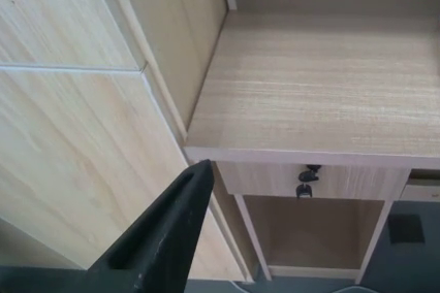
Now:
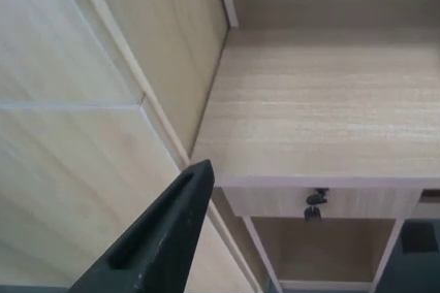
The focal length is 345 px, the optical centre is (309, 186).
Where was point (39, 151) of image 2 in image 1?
[38, 118]
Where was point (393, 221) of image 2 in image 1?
[381, 203]
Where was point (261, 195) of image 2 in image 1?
[255, 171]
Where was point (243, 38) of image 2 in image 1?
[241, 21]
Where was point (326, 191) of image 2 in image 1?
[318, 168]
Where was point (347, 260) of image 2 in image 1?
[336, 248]
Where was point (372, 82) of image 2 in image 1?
[365, 66]
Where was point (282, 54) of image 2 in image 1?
[279, 37]
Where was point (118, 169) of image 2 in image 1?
[115, 140]
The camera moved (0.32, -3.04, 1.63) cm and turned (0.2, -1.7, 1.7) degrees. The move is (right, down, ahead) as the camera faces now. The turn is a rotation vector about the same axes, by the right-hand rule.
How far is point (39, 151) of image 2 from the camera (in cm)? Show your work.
Match in image 1: (38, 118)
Lens distortion: small
Without the rotation = (38, 118) rotated by (-0.2, 1.7, -1.7) degrees = (53, 128)
Disparity in y = 128 - 151 = -23 px
Pixels from centre = 128 - 186 = -58 px
Depth = (focal length × move down - pixels from centre × move ahead) / disparity = (345 × (-3.04) - (-58) × 1.63) / (-23) = (-1048.8 - (-94.54)) / (-23) = -954.26 / (-23) = 41.5 cm
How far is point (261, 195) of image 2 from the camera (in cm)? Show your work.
Match in image 1: (255, 171)
Lens distortion: small
Without the rotation = (255, 171) rotated by (-0.2, 1.7, -1.7) degrees = (265, 174)
Disparity in y = 174 - 195 = -21 px
Pixels from centre = 174 - 186 = -12 px
Depth = (focal length × move down - pixels from centre × move ahead) / disparity = (345 × (-3.04) - (-12) × 1.63) / (-21) = (-1048.8 - (-19.56)) / (-21) = -1029.24 / (-21) = 49.0 cm
